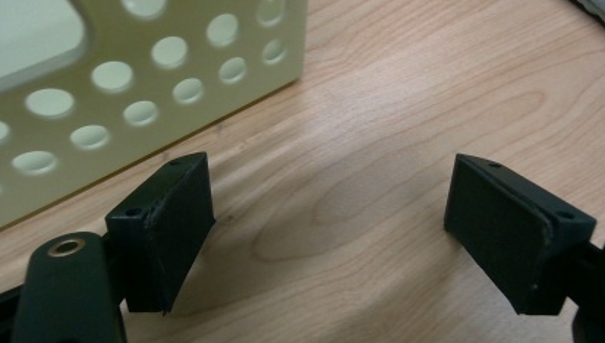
Quick one: the basket at <103, 90> or the surface at <536, 305>, which is farther out from the camera?
The basket at <103, 90>
Estimate the camera's range to the surface at <356, 227>.
0.100 m
Does the surface at <265, 210> lie beyond 0.2 m of the camera? Return a boolean.
False
Need the closer of the surface at <475, 141> and the surface at <506, 245> to the camera.
The surface at <506, 245>
Estimate how far from the lens the surface at <205, 286> is.
0.092 m
What is the depth value of the surface at <405, 35>?
0.138 m
